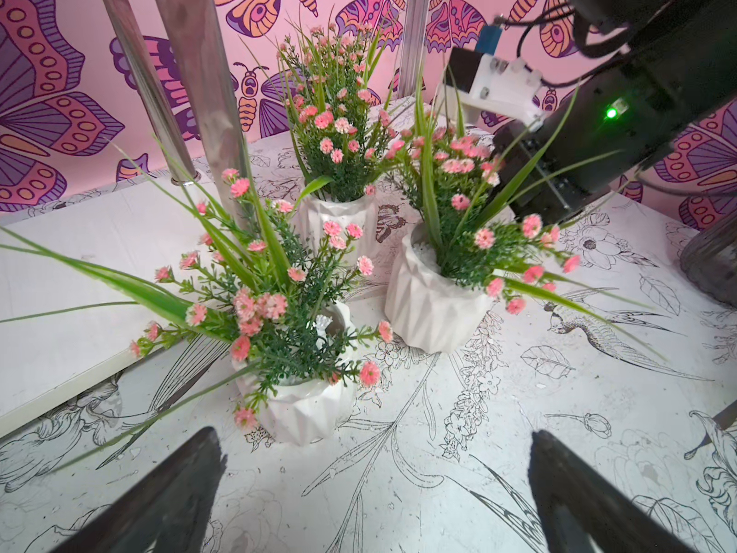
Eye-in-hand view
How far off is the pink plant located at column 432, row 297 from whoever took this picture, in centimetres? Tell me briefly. It's 24.5 centimetres away.
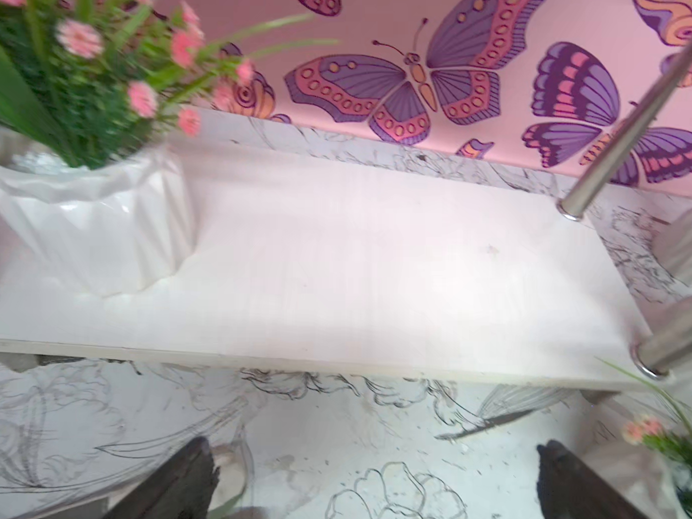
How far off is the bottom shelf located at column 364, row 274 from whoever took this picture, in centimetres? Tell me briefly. It's 26.1 centimetres away.
